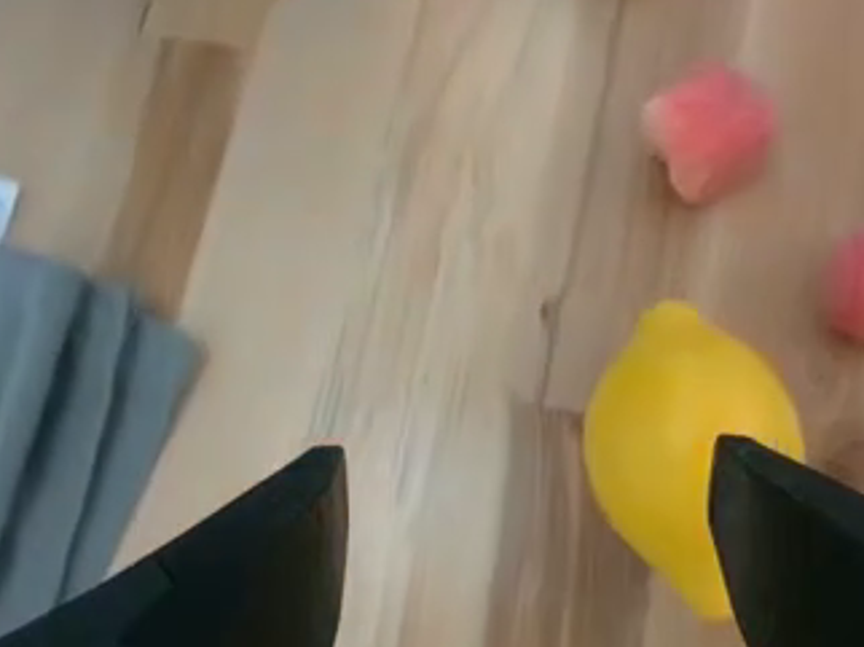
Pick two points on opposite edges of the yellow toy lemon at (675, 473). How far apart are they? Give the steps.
Physical size ≈ 4.7 cm
Endpoints: (640, 553), (736, 340)
Apparent size = √((736 − 640)² + (553 − 340)²) = 234 px
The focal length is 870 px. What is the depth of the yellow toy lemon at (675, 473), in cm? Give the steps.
Distance from the camera = focal length × physical size ÷ apparent size = 870 × 4.7 ÷ 234 = 17.5 cm
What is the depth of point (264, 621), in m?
0.07
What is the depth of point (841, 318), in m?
0.19
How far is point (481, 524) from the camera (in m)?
0.20
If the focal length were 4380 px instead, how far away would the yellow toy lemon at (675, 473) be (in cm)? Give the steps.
Distance from the camera = focal length × physical size ÷ apparent size = 4380 × 4.7 ÷ 234 = 88.0 cm
